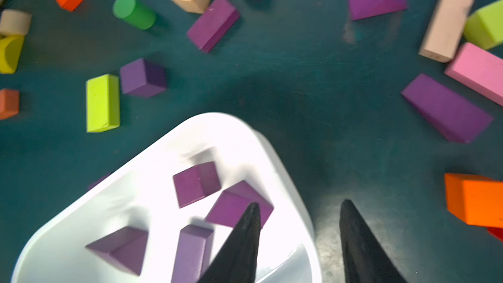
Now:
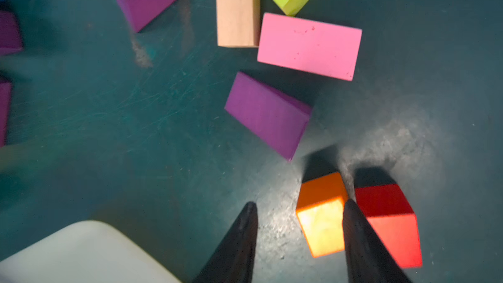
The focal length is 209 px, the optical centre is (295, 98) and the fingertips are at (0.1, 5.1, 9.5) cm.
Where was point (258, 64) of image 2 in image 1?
[438, 73]
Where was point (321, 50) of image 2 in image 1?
out of view
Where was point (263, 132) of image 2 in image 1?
[442, 119]
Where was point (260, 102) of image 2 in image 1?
[443, 98]
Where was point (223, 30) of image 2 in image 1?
[432, 41]
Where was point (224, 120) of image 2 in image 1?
[395, 101]
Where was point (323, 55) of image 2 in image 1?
out of view
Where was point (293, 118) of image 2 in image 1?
[476, 115]
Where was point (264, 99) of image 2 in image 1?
[447, 97]
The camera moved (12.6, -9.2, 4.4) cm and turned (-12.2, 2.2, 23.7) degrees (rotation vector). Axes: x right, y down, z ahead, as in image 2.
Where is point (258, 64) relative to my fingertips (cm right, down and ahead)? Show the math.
Match in image 1: (438, 73)
Lens distortion: small
Without the rotation = (438, 73) rotated by (12.2, -2.2, -23.7) degrees = (405, -30)
Shift in x = 405 − 258 = 147 px
Pixels from centre = 405 − 295 = 110 px
Depth = (focal length × move right − pixels from centre × move ahead) ÷ shift = (209 × 12.6 − 110 × 4.4) ÷ 147 = (2633.4 − 484) ÷ 147 = 2149.4 ÷ 147 = 14.6 cm
Right of the camera ≈ -2.6 cm
Down from the camera ≈ -2.2 cm
Offset = (right, down, depth) − fingertips = (-2.6, -2.2, 14.6) − (0.1, 5.1, 9.5) = (-2.7, -7.3, 5.1) cm
Between the fingers? no
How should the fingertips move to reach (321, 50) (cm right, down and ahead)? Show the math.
Match in image 1: out of view, so can't triangulate
Depth ≈ 12.4 cm
Right of the camera ≈ 1.6 cm
Down from the camera ≈ -2.6 cm
Offset = (right, down, depth) − fingertips = (1.6, -2.6, 12.4) − (0.1, 5.1, 9.5) = (1.5, -7.7, 2.9) cm
Between the fingers? no
